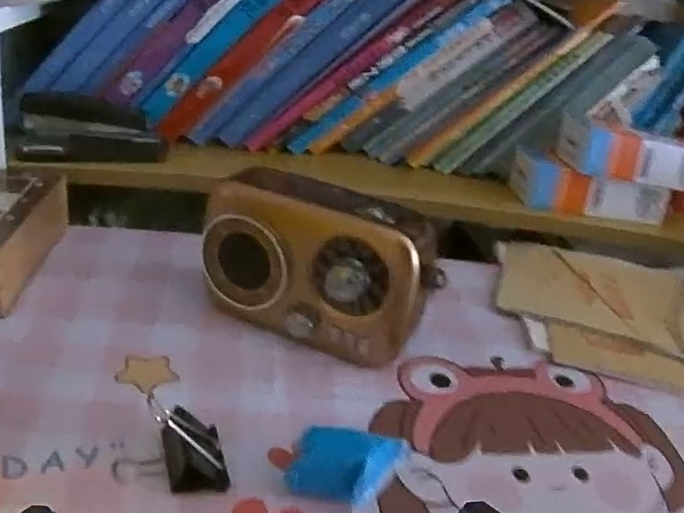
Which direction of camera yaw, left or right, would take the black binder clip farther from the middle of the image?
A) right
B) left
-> A
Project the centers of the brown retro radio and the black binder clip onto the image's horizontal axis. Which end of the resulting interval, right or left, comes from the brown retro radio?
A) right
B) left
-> A
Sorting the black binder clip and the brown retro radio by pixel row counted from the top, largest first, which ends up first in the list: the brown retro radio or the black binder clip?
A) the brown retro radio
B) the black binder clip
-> B
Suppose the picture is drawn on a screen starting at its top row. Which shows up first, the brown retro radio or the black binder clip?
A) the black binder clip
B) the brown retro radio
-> B
